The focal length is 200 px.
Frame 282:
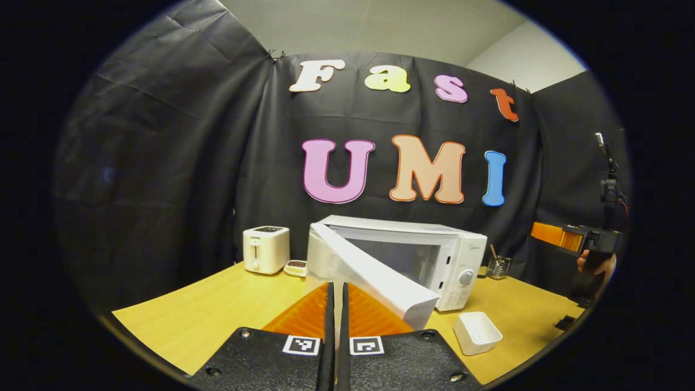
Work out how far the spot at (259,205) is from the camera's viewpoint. 81.0 cm
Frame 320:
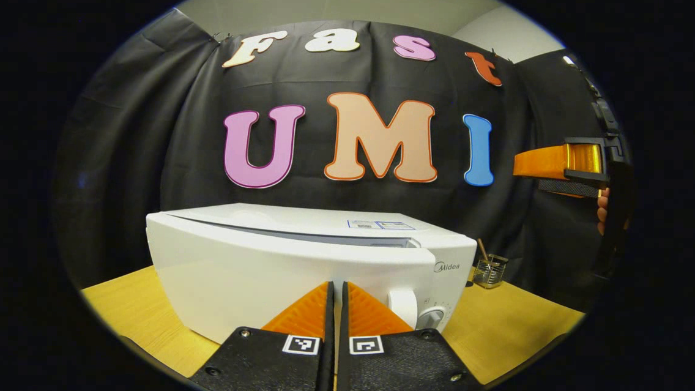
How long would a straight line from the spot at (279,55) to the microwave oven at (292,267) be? 85.0 cm
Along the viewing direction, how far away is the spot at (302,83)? 53.7 cm
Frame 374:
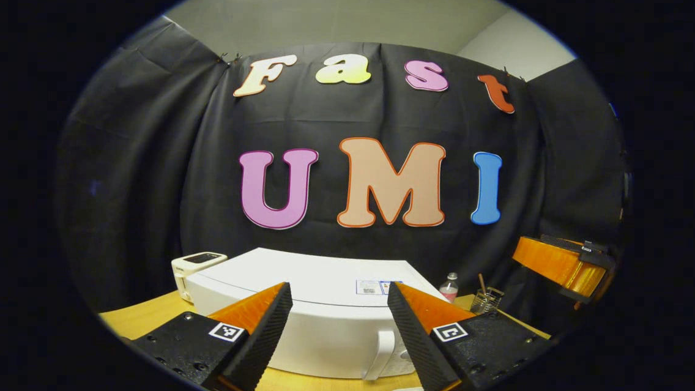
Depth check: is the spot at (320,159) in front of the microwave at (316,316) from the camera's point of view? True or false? false
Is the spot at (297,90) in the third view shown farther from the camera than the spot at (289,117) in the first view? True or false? false
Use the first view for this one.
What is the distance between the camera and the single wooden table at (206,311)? 26.5 cm
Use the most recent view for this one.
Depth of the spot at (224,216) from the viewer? 62.3 cm
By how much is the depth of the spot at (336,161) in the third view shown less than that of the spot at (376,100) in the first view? 21.2 cm
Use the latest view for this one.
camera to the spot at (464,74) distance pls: 60.4 cm
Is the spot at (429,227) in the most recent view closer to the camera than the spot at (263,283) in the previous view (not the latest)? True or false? false
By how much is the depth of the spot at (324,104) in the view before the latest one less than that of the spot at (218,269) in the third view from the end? 11.8 cm
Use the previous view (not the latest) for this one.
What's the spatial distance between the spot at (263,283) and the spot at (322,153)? 45.3 cm
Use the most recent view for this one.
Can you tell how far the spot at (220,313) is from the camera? 7.0 cm
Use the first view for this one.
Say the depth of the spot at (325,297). 11.4 cm
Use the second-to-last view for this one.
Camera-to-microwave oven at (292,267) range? 13.4 cm
